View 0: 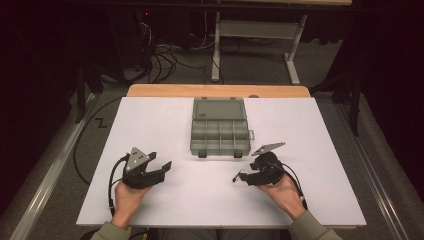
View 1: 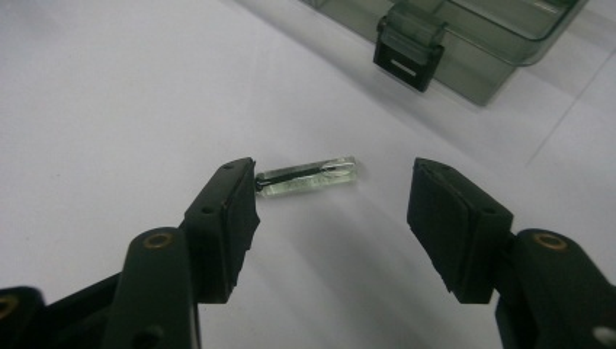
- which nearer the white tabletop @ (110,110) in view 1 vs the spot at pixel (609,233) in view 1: The spot at pixel (609,233) in view 1
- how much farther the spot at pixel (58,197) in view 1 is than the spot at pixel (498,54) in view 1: 46 millimetres
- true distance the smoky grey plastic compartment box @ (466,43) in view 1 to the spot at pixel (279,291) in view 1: 114 millimetres
